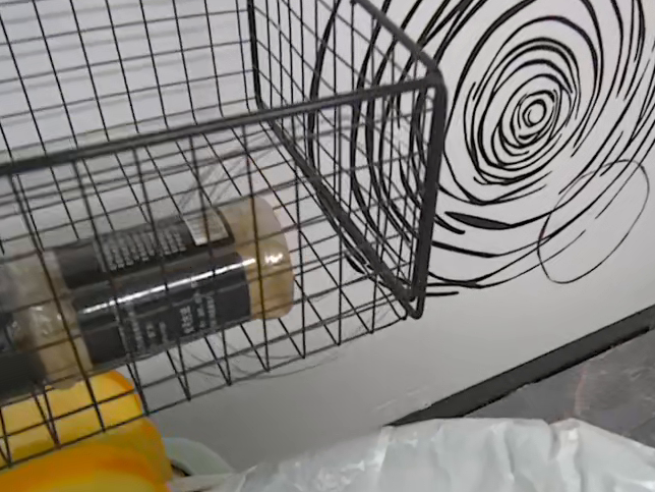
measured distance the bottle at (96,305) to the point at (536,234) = 432 mm
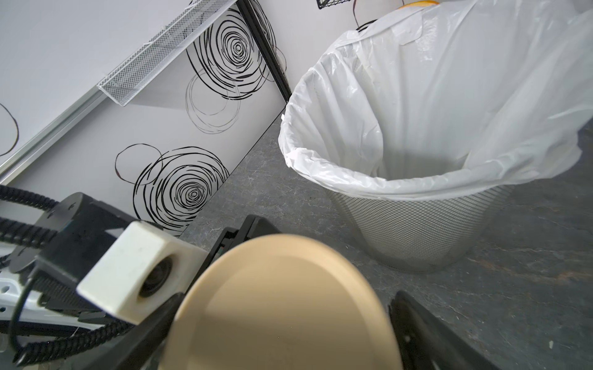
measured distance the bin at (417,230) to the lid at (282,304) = 199 mm
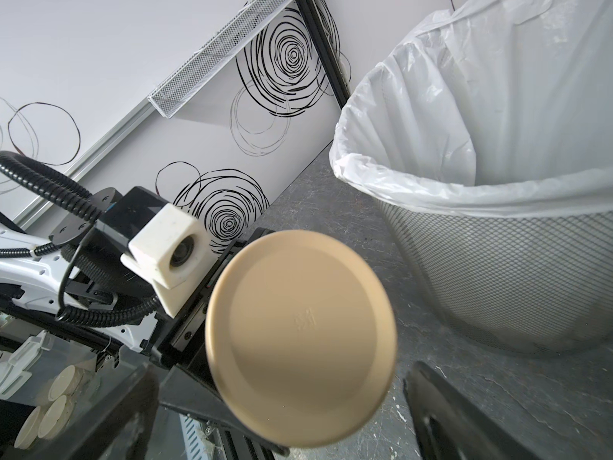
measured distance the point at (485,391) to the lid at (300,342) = 334 mm
